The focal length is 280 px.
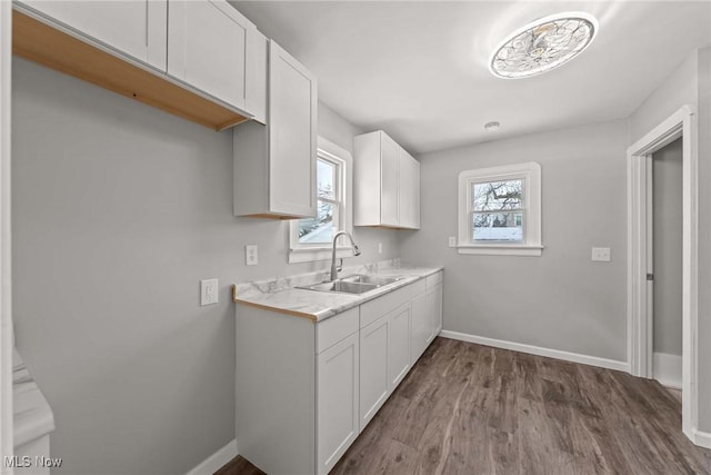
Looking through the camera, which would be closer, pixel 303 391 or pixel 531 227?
pixel 303 391

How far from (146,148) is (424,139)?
280 centimetres

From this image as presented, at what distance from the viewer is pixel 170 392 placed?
53.5 inches

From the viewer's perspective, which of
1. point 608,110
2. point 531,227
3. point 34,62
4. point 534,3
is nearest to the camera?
point 34,62

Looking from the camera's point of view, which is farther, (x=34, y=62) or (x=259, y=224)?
(x=259, y=224)

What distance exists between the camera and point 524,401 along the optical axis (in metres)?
2.18

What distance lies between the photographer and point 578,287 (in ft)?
9.48

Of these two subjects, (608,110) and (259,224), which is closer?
(259,224)

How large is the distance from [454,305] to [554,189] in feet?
5.59

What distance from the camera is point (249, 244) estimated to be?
1737 mm

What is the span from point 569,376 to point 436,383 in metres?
1.28

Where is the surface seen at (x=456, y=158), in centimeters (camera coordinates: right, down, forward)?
(127, -100, 355)

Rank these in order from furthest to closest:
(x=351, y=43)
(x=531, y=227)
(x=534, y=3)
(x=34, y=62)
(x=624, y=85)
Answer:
(x=531, y=227) → (x=624, y=85) → (x=351, y=43) → (x=534, y=3) → (x=34, y=62)

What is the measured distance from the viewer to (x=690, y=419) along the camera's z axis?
1.76 meters

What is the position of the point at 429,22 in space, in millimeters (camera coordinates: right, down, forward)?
(405, -1174, 1538)

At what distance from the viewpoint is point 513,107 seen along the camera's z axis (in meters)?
2.51

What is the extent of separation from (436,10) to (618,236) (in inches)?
108

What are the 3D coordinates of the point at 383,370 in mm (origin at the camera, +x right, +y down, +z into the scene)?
(202, 950, 2002)

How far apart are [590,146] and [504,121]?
36.5 inches

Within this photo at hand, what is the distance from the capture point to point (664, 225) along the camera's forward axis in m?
2.48

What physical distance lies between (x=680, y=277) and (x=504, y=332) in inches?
60.4

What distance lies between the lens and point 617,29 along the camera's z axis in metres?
1.59

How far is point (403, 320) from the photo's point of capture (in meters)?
2.35
